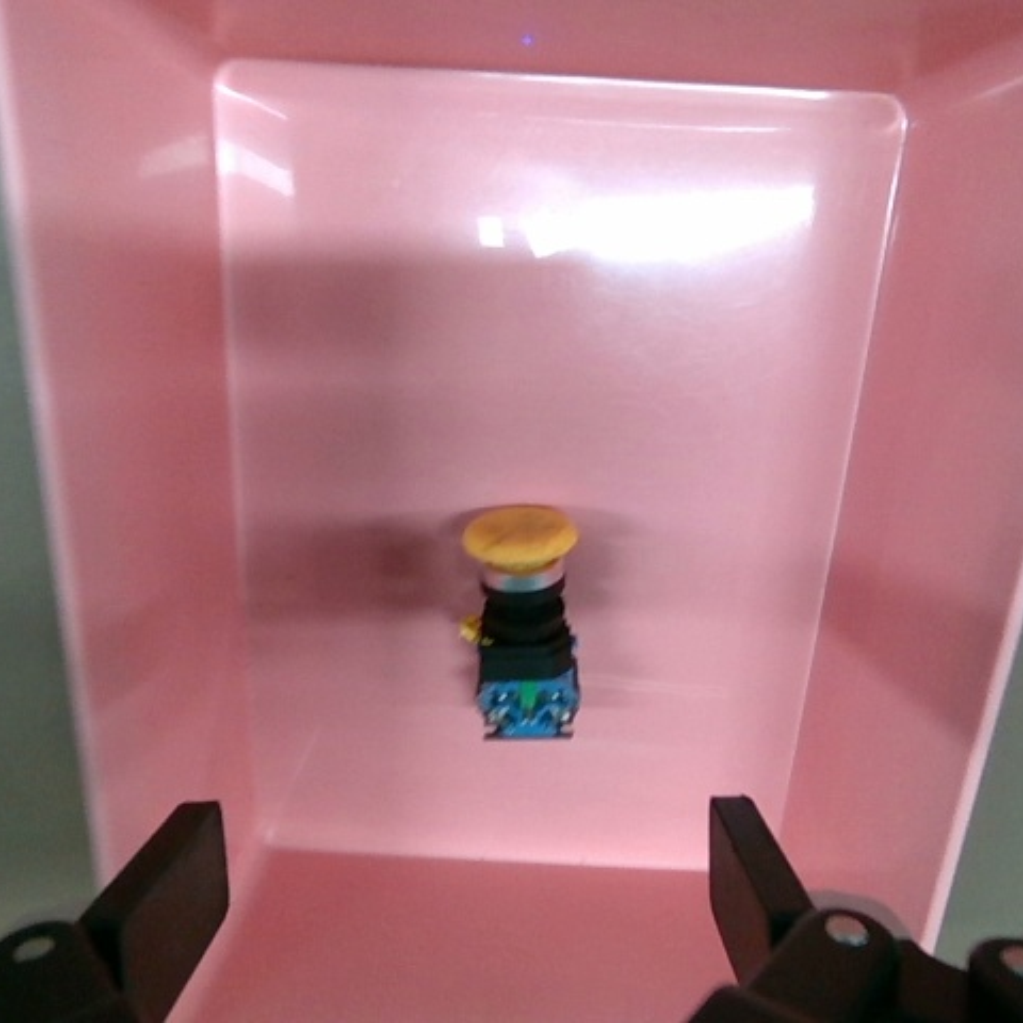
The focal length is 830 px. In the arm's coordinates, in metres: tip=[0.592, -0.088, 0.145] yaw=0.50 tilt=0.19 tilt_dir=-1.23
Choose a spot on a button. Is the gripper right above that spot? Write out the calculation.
Button: at (518, 619)
Going straight down, the gripper lands at: (498, 581)
Error right in the image ~ 0.007 m
Error up in the image ~ -0.014 m
Image right, in the arm's axes = (cos(yaw), sin(yaw)) = (cos(0.50), sin(0.50)) = (0.878, 0.479)
Image up, in the arm's axes = (-sin(yaw), cos(yaw)) = (-0.479, 0.878)
Move = error right * image right + error up * image up = 0.007 * (0.878, 0.479) + (-0.014) * (-0.479, 0.878) = (0.013, -0.009) m
Goal = tip + move = (0.592, -0.088) + (0.013, -0.009) = (0.605, -0.097) m
Length of the move = sqrt(0.013**2 + (-0.009)**2) = 0.016 m
Lined up (within 0.02 m)? 0.016 < 0.02, so yes
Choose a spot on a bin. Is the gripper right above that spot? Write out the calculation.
Bin: at (137, 427)
Going straight down, the gripper lands at: (498, 581)
Error right in the image ~ -0.104 m
Error up in the image ~ 0.060 m
Image right, in the arm's axes = (cos(yaw), sin(yaw)) = (cos(0.50), sin(0.50)) = (0.878, 0.479)
Image up, in the arm's axes = (-sin(yaw), cos(yaw)) = (-0.479, 0.878)
Move = error right * image right + error up * image up = -0.104 * (0.878, 0.479) + 0.060 * (-0.479, 0.878) = (-0.120, 0.003) m
Goal = tip + move = (0.592, -0.088) + (-0.120, 0.003) = (0.472, -0.085) m
Length of the move = sqrt((-0.120)**2 + 0.003**2) = 0.120 m
Lined up (within 0.02 m)? 0.120 >= 0.02, so no
